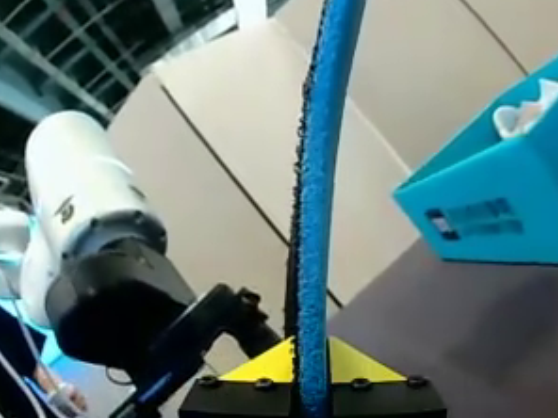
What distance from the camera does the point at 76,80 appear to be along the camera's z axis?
18.505 feet

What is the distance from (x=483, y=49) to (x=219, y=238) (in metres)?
1.523

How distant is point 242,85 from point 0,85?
15.710ft

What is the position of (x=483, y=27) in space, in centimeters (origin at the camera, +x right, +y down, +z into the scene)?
(98.5, -89.0, 160.5)

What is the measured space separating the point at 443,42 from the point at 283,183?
3.450 feet

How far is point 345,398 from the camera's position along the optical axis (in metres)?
0.079

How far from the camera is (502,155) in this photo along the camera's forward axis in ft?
1.004

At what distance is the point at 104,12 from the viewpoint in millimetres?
4943

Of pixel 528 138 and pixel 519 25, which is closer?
pixel 528 138

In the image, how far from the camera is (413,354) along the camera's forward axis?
0.416 meters

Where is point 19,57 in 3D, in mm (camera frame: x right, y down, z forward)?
(-3747, -2083, 4477)

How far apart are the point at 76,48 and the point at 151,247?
623.4cm

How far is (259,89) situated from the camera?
1740 millimetres

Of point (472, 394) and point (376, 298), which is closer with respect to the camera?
point (472, 394)

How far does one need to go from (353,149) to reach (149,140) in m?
0.925

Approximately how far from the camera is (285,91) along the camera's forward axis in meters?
1.783

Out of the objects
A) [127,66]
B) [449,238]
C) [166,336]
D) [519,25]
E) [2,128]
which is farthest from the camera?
[127,66]

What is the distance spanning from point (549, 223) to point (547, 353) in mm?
124

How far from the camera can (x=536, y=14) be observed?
1465 mm

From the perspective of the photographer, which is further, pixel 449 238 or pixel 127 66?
pixel 127 66

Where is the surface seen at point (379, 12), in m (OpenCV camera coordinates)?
(0.488, -0.982, 1.759)

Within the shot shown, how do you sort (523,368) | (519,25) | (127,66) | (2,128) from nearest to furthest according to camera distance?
1. (523,368)
2. (519,25)
3. (2,128)
4. (127,66)

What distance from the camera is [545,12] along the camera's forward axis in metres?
1.439
